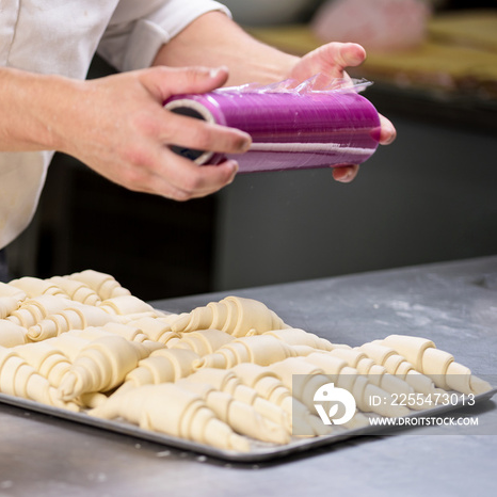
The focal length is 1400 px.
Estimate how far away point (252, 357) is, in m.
1.381
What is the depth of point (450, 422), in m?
1.346
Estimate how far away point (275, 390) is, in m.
1.292
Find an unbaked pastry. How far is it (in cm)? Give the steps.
Pixel: (172, 415)
Edges: (110, 398), (249, 441)
Apparent span = sqrt((249 - 110)^2 + (441 - 398)^2) = 145 px
True span: about 12.8 cm
Distance from the camera = focal length * true span / apparent span = 1400 * 12.8 / 145 = 123.6 cm
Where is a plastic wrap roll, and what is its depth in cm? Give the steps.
Pixel: (286, 125)
Edges: (166, 108), (380, 129)
Apparent span = sqrt((380 - 166)^2 + (129 - 108)^2) = 215 px
True span: about 22.0 cm
Distance from the camera = focal length * true span / apparent span = 1400 * 22.0 / 215 = 143.3 cm
